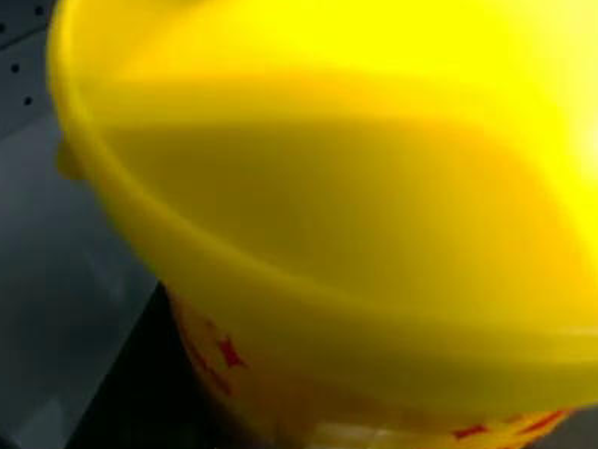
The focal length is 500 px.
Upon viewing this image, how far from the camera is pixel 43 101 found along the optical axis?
32.7cm

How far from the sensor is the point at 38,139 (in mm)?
318

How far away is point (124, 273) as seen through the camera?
0.268m

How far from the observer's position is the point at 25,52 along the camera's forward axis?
0.301 meters

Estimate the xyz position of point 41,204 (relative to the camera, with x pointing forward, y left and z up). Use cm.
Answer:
(28.9, 15.1, 1.1)

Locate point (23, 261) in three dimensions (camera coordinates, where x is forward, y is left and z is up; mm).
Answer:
(266, 149, -20)

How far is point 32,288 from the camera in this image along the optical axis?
0.842 ft

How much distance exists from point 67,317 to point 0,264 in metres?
0.052

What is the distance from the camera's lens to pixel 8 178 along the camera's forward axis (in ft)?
0.976

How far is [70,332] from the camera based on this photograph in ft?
0.804

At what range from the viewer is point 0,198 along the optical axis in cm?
28.8

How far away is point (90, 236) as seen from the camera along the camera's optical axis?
27.9 centimetres

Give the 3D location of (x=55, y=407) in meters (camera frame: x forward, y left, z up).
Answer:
(0.222, 0.112, -0.084)
